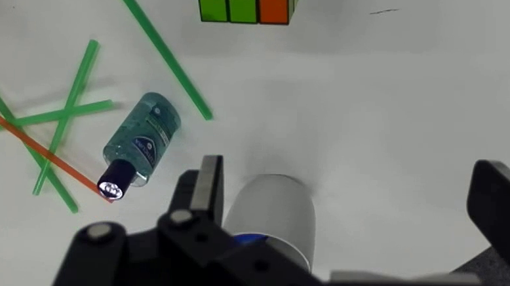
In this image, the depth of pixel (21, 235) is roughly 25.6 inches.
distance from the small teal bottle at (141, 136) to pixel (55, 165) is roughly 7.8 inches
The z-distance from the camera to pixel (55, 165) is 21.2 inches.
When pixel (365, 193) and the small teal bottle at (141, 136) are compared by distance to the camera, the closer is the small teal bottle at (141, 136).
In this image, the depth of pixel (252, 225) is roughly 16.0 inches.
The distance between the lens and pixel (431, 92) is 14.9 inches.
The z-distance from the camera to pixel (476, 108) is 15.0 inches.
